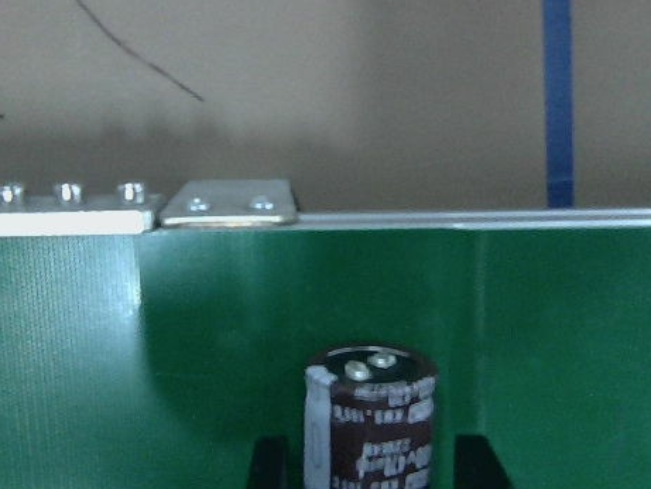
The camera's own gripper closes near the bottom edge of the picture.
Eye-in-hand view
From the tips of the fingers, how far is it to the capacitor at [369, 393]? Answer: ~37 millimetres.
